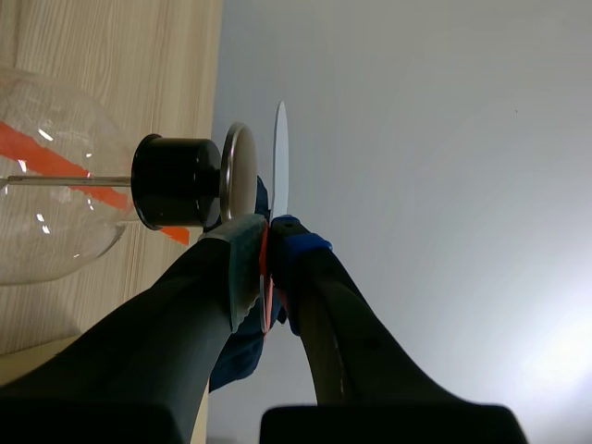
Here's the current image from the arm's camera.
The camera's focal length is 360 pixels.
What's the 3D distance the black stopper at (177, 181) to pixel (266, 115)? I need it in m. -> It comes to 0.941 metres.
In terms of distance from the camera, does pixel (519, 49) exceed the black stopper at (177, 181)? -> yep
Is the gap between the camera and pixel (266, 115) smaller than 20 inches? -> nope
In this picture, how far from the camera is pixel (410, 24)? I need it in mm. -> Depth: 917 millimetres.
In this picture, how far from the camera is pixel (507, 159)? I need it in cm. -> Approximately 108.1 centimetres.
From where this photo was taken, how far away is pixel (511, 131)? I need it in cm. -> Close to 104.2 centimetres.
